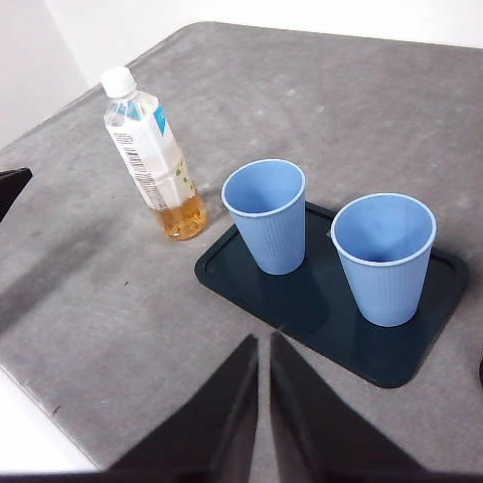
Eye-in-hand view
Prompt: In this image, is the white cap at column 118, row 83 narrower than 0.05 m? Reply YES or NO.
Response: YES

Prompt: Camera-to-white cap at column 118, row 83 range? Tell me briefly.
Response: Approximately 0.452 m.

